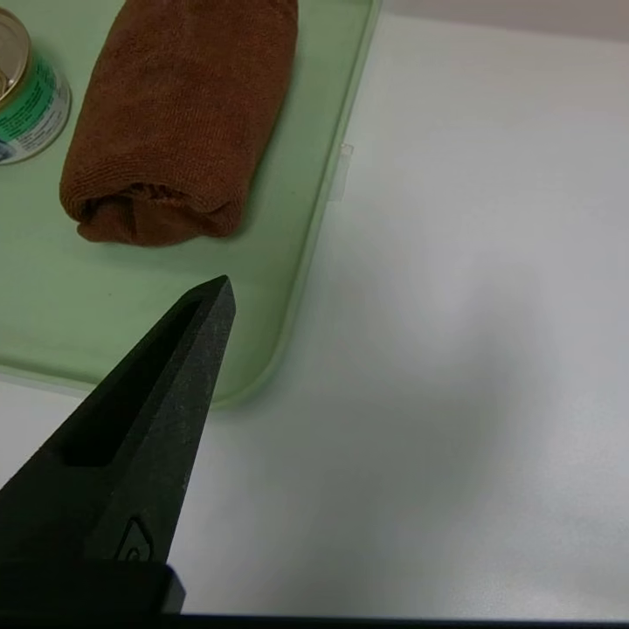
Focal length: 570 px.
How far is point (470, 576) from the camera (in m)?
0.214
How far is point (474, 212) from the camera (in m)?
0.261
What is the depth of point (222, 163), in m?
0.205
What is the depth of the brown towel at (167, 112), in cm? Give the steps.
Actual size ≈ 7.3 cm
Edges: (88, 88), (267, 143)
Size in the image = √((267 − 88)² + (143 − 88)²) = 187 px
Depth = focal length × actual size ÷ size in the image = 570 × 7.3 ÷ 187 = 22.3 cm
